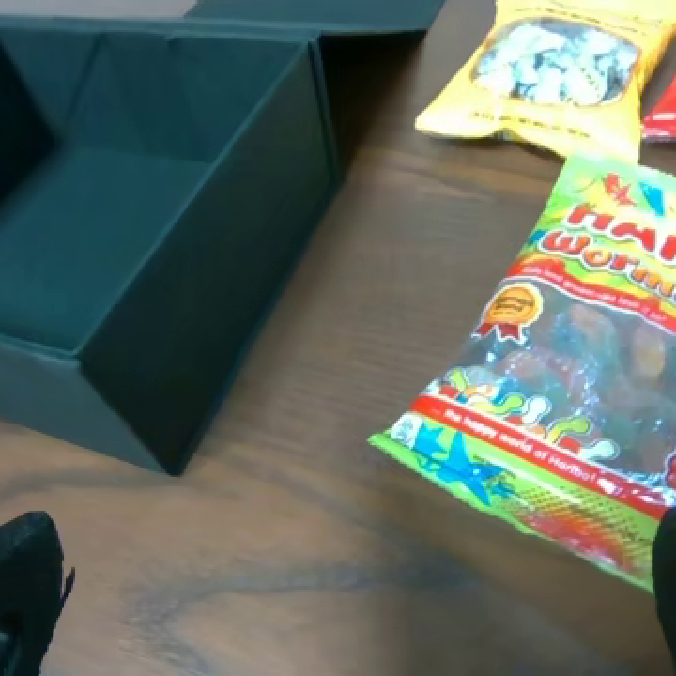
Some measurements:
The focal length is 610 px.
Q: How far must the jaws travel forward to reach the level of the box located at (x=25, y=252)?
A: Approximately 9.7 inches.
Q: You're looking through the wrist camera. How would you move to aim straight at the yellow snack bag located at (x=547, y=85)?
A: Right by 4.0 inches, then up by 2.3 inches.
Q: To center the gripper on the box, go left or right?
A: Left.
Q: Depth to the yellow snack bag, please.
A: Approximately 12.2 inches.
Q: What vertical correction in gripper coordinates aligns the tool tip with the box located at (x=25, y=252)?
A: Down by 1.0 inches.
